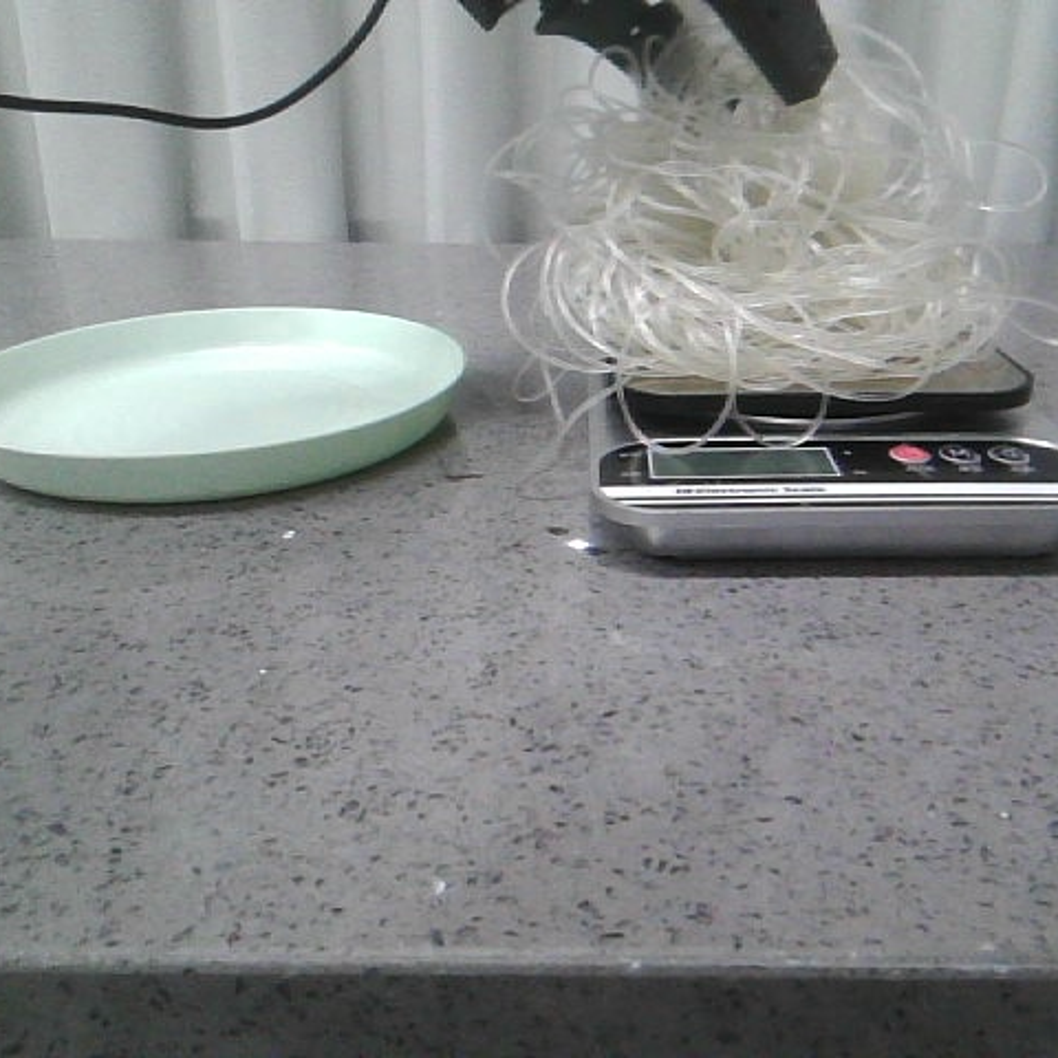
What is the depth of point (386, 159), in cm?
80.8
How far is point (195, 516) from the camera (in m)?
0.336
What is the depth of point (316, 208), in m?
0.763
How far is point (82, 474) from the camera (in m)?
0.326
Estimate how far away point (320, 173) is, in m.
0.757
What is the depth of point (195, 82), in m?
0.794
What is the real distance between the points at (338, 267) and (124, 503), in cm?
48.7
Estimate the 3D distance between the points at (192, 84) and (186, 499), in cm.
58.4
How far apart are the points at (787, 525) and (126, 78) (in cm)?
66.2
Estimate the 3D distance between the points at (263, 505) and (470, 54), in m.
0.494
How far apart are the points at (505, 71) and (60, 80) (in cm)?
29.8
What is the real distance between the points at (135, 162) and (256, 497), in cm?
53.5
